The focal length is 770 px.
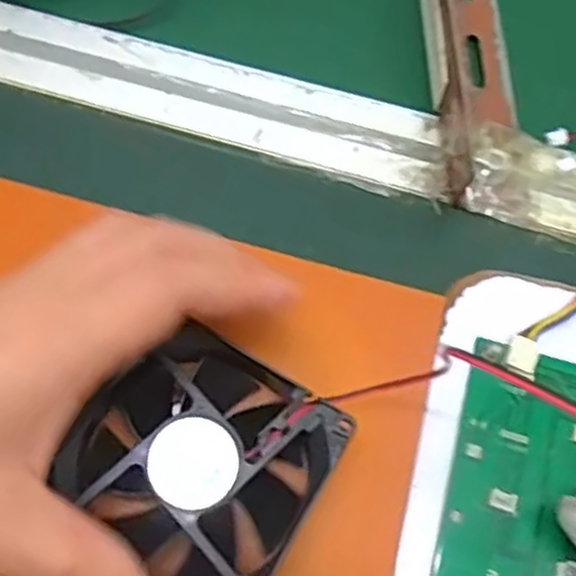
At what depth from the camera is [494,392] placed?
0.296m

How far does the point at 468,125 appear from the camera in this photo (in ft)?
1.146

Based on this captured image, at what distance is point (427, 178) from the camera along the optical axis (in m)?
0.345

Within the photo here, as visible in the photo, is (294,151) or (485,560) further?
(294,151)

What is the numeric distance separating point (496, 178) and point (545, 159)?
1.03 inches

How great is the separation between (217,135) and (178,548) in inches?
7.06

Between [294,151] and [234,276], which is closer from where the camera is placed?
[234,276]

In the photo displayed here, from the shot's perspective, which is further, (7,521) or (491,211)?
(491,211)

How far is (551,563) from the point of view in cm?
27.7

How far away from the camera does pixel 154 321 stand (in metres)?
0.222

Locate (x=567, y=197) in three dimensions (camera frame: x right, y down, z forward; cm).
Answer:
(12.4, -4.1, 34.5)

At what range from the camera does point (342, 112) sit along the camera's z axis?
0.357 metres

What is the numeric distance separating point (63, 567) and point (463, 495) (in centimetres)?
14.6

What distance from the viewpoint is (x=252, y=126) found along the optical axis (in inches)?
13.77

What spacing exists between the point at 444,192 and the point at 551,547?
0.491 ft

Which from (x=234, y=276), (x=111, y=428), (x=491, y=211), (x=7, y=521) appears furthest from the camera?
(x=491, y=211)

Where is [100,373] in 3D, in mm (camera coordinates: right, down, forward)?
(-53, 24, 216)

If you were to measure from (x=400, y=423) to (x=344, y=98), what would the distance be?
156 mm

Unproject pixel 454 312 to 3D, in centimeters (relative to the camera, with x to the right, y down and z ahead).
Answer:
(6.6, 0.9, 30.8)

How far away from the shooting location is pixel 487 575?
27.6 centimetres

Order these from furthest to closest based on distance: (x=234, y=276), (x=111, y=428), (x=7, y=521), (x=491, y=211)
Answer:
(x=491, y=211) → (x=111, y=428) → (x=234, y=276) → (x=7, y=521)

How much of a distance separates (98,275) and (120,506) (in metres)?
0.086

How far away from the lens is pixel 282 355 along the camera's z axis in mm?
282
